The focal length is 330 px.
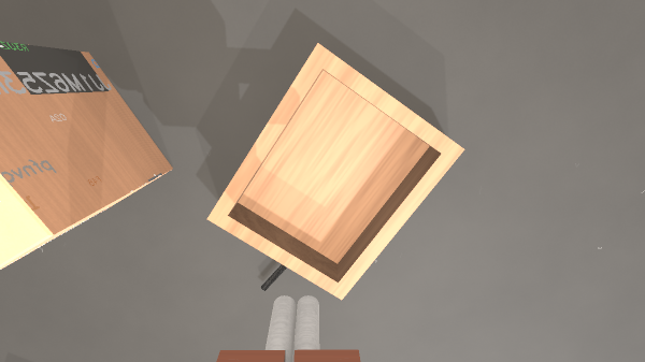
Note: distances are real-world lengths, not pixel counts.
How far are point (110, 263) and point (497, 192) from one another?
9.31 inches

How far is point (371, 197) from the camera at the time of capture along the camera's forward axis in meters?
0.188

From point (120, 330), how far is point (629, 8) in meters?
0.343

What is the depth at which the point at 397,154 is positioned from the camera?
180 millimetres

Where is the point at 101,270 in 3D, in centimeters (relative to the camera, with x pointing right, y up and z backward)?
(-13.8, -5.5, -20.9)

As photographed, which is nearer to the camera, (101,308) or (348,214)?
(348,214)

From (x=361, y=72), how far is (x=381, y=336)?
0.167 m

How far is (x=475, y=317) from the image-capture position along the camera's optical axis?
0.699 ft

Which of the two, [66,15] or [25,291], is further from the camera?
[25,291]

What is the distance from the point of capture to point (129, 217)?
0.650 ft

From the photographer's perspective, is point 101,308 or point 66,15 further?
point 101,308

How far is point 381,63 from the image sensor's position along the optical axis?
0.170 meters

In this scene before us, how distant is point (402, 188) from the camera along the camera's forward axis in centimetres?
17.8

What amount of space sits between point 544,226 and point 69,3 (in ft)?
0.928

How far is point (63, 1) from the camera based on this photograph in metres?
0.165

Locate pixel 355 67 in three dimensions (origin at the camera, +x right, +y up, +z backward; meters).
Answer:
(0.017, 0.059, -0.171)

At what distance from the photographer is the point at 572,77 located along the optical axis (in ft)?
0.557
